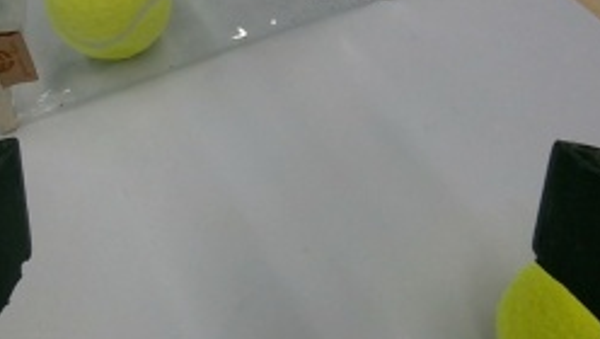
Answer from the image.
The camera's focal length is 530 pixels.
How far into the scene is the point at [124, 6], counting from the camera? 244 mm
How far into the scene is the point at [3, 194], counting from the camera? 75 mm
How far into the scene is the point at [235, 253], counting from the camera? 243 mm
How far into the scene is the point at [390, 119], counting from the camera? 286 mm
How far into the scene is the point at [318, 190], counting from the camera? 262 mm
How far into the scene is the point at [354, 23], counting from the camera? 317 mm
